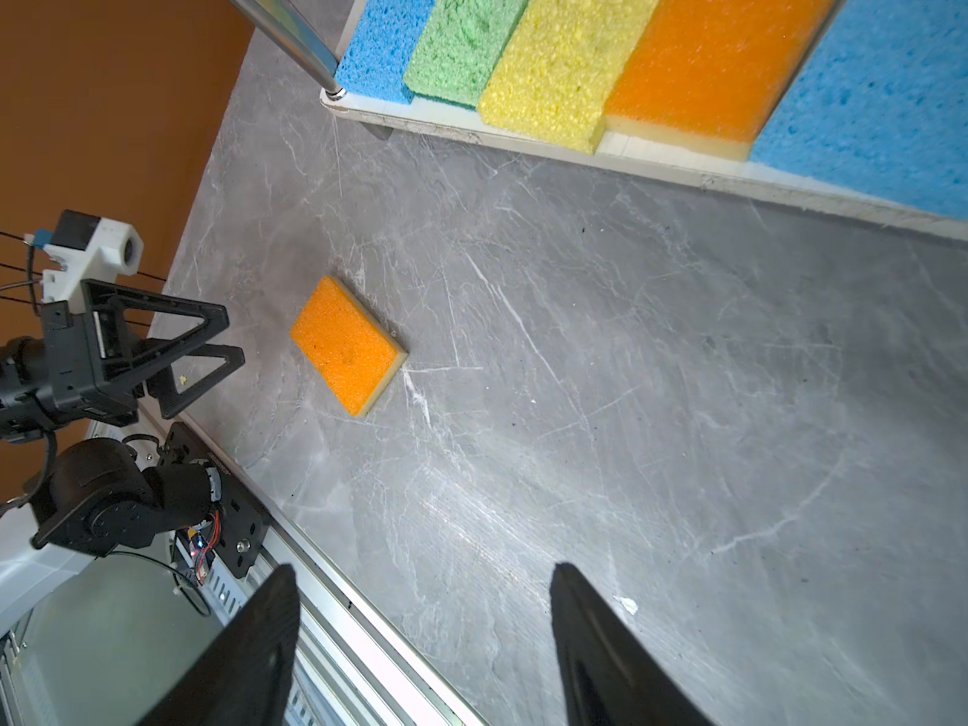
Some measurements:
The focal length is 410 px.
To bring the tool in line with the orange sponge at column 713, row 62, nudge it right.
To bring the tool in line with the blue sponge at column 895, row 119, nudge it right.
To bring the tool in line with the dark green sponge at column 459, row 49, nudge it right.
To point straight at the orange sponge at column 713, row 62, the robot's hand shifts in its camera picture up.
Moving straight along its axis, the tool tip reaches the level of the dark green sponge at column 459, row 49 after 10.1 inches.
